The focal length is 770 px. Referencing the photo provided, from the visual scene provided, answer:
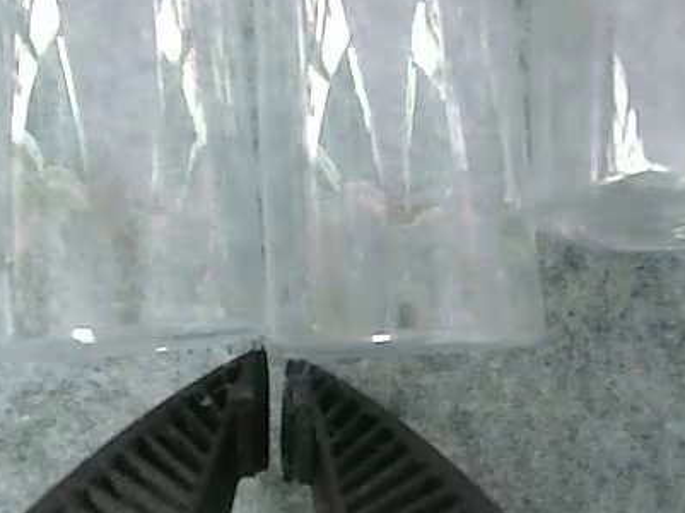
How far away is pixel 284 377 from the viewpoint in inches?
5.20

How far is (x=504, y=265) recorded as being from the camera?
13.6 cm

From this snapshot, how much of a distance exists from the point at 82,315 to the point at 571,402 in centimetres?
8.5

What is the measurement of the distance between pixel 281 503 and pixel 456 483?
4.2 cm

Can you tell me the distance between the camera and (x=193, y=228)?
13.4 centimetres

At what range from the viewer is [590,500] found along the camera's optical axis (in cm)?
13.2

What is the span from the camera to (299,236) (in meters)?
0.14

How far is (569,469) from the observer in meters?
0.13

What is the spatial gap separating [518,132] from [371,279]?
0.04 metres

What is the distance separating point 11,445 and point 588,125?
11.4cm

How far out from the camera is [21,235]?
5.26 inches

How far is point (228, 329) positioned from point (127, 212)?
0.089ft

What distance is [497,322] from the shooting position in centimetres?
13.5

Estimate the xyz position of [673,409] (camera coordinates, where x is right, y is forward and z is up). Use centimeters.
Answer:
(5.7, 13.4, -2.6)

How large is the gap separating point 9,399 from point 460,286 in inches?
3.13

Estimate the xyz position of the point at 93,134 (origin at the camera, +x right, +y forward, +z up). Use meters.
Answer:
(-0.044, 0.136, 0.022)

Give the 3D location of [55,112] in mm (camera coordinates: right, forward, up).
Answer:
(-51, 136, 26)

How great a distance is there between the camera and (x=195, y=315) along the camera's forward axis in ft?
0.43
